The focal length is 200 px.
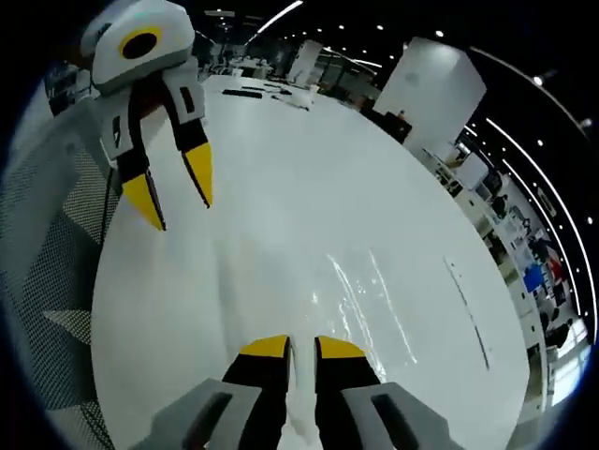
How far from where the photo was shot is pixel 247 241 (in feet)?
0.702

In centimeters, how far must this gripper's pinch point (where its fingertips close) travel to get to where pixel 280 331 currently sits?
5.5

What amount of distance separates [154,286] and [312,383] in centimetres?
16.9

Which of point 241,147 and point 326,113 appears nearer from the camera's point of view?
point 241,147

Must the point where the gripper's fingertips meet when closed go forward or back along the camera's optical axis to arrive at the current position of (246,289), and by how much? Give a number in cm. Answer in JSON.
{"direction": "forward", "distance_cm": 5.3}

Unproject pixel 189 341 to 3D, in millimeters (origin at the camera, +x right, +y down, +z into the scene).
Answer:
(-92, 84, 130)

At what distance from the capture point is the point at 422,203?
0.497 m

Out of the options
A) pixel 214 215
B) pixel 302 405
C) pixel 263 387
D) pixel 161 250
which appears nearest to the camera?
pixel 263 387

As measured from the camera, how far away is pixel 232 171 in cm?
28.2

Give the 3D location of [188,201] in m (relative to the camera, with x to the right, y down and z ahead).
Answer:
(-0.141, -0.049, 0.218)

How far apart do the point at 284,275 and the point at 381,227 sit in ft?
0.689

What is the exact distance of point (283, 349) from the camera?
0.089m

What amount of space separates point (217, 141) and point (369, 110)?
2725 millimetres

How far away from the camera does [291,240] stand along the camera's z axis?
9.33 inches

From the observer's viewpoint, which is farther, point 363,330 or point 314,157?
point 314,157

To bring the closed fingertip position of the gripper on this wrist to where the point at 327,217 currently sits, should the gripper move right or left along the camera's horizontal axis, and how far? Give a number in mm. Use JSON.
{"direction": "right", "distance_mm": 28}

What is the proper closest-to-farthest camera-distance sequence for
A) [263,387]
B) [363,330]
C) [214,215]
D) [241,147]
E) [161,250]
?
[263,387]
[161,250]
[363,330]
[214,215]
[241,147]

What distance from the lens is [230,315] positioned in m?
0.159

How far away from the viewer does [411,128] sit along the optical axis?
193.7 cm

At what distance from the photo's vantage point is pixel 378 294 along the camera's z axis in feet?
0.760

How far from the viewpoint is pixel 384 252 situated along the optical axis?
11.30 inches

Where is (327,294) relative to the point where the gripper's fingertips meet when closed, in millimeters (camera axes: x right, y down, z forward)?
(18, 4, 80)

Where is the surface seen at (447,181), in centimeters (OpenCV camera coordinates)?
(249.9, -99.7, 255.3)

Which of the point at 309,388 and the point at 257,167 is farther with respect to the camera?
the point at 257,167

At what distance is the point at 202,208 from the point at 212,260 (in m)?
0.075

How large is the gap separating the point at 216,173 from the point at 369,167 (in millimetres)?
404

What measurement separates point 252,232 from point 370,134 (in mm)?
888
